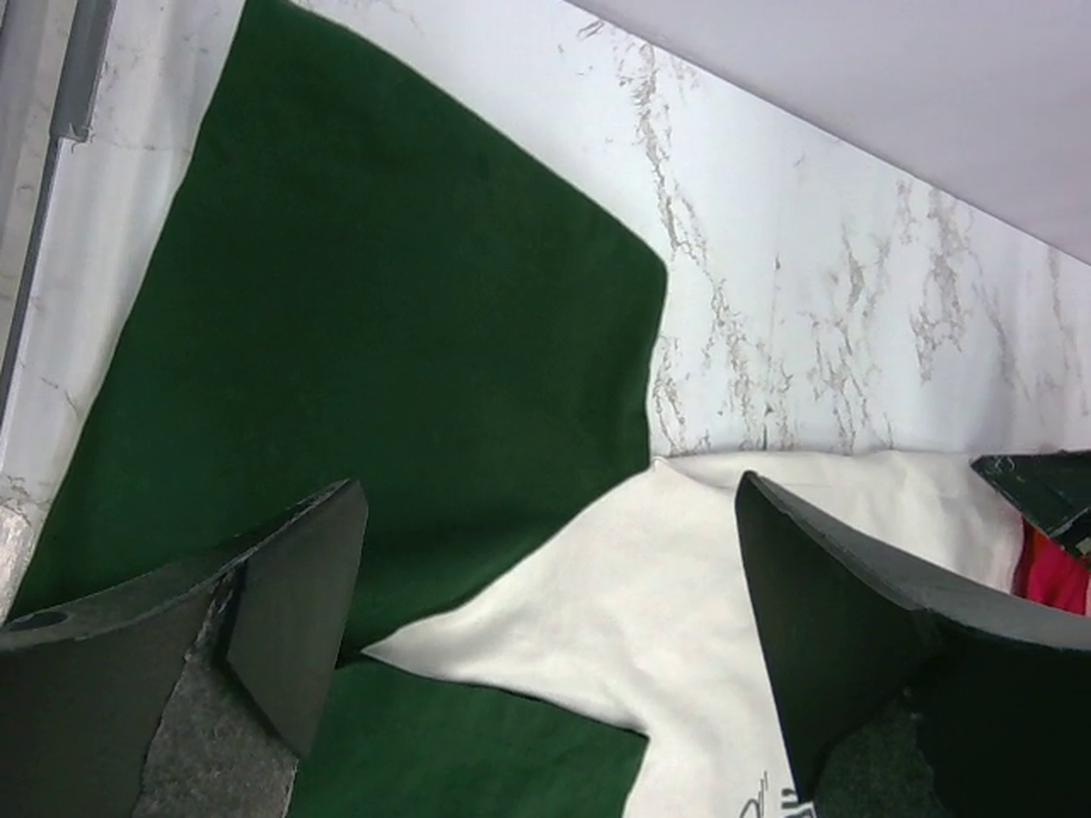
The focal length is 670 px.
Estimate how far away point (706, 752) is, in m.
0.352
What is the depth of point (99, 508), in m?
0.218
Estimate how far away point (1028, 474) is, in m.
0.432
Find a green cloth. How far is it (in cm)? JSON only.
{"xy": [380, 302], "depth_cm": 26.7}
